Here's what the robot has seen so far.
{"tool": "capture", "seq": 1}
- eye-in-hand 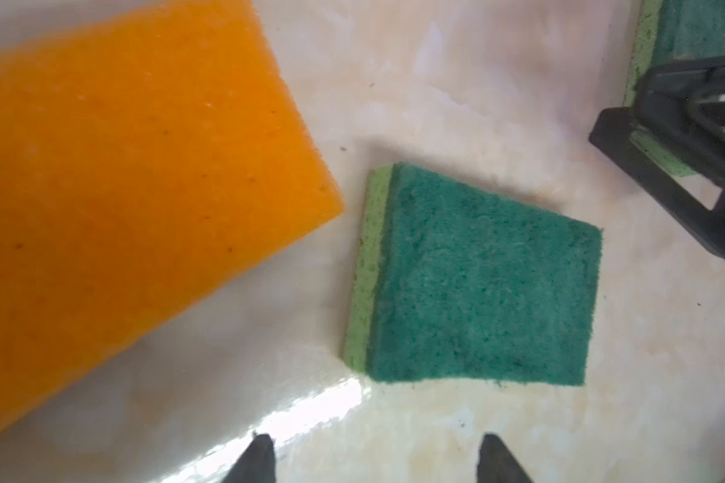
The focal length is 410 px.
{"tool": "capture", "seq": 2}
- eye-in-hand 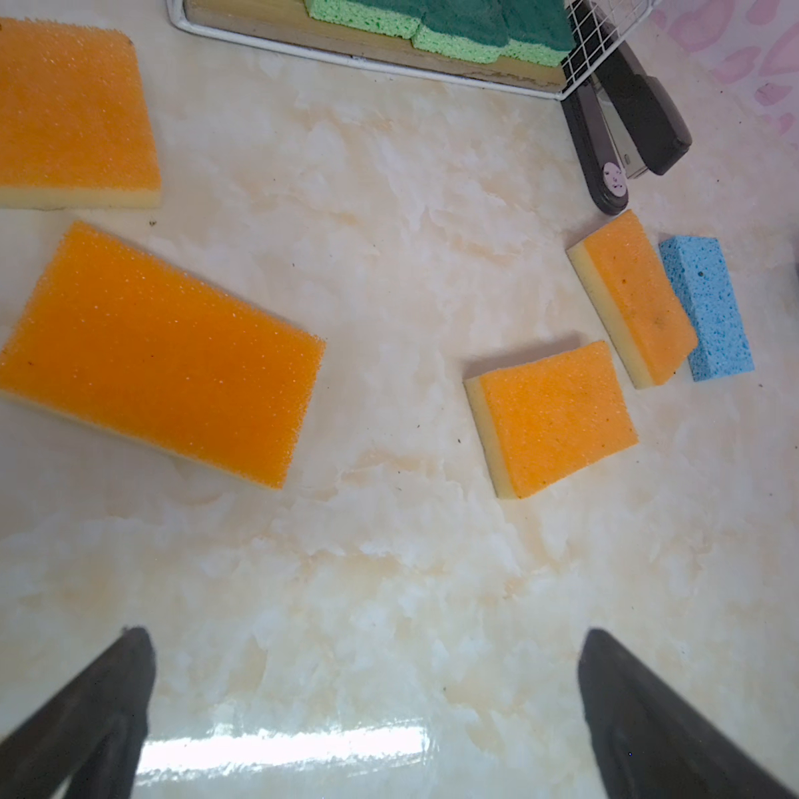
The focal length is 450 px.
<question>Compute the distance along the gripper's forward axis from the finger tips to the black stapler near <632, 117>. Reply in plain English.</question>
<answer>Counting only the direction the gripper points, the black stapler near <632, 117> is ahead of the jaw tips by 0.323 m.</answer>
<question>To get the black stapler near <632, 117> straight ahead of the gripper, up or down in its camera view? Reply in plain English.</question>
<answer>Pointing the TCP at the black stapler near <632, 117> means moving it in the image up.</answer>
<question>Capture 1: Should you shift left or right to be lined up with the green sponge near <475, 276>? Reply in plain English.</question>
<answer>Relative to the gripper, the green sponge near <475, 276> is on the right.</answer>
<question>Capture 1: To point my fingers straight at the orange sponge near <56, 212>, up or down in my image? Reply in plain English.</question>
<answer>As shown by the wrist cam, the gripper reaches the orange sponge near <56, 212> in aim by moving up.</answer>
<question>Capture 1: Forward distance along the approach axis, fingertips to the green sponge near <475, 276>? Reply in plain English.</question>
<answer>Looking down the gripper's axis, the fingertips are behind the green sponge near <475, 276> by 0.073 m.</answer>
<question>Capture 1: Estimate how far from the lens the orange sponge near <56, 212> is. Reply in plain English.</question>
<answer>The orange sponge near <56, 212> lies at roughly 0.096 m from the camera.</answer>
